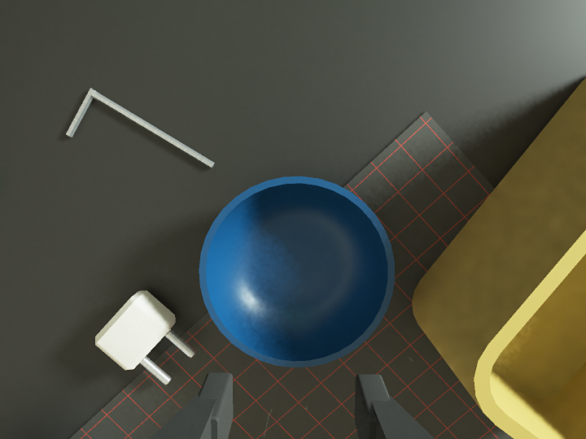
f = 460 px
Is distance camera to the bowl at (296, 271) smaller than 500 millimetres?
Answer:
Yes
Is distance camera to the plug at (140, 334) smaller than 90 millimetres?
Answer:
No
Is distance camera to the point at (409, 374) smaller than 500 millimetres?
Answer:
Yes
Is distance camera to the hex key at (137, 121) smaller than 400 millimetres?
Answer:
Yes
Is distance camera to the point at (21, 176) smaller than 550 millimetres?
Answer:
Yes
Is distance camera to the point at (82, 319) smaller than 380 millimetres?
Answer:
Yes
